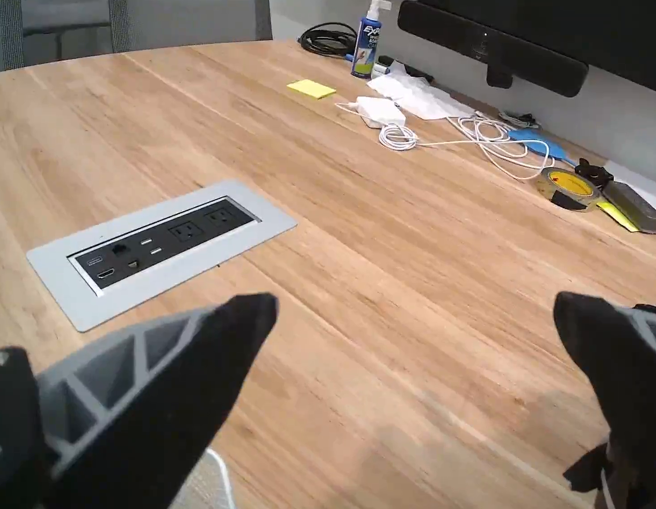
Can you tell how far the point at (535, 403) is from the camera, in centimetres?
37.3cm
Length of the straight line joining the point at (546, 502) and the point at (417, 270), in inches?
10.2in
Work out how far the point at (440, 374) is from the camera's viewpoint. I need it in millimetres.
389mm
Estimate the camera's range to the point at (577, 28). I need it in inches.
28.4in
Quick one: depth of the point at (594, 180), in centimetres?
72.4cm
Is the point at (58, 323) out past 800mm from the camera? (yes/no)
no
